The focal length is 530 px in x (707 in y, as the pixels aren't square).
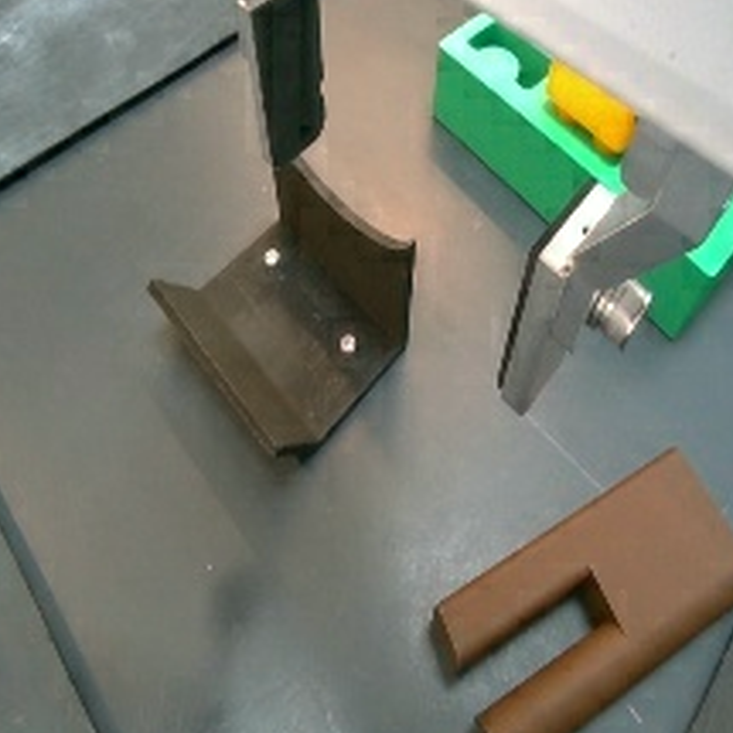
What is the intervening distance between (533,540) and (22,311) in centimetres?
34.1

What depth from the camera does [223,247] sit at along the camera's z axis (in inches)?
14.96

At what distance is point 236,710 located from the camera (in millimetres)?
259

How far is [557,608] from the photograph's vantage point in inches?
10.94

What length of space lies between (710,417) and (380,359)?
8.10 inches

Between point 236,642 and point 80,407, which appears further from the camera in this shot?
point 80,407

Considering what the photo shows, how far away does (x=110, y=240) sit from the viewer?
38.2 cm

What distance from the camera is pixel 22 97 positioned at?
0.400m

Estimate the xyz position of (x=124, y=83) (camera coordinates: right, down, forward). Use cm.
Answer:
(-20.0, -17.6, 43.4)

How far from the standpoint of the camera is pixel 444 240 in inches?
15.09

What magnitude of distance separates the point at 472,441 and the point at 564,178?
155 millimetres

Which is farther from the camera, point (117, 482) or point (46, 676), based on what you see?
point (117, 482)

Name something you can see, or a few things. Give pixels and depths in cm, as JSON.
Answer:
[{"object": "fixture", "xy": [291, 328], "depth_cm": 34.3}]

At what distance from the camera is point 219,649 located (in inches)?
10.64

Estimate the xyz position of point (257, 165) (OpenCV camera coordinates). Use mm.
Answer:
(-86, -119, 415)

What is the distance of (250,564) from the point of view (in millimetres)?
288

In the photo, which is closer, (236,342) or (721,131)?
(721,131)

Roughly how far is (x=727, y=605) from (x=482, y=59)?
305 millimetres
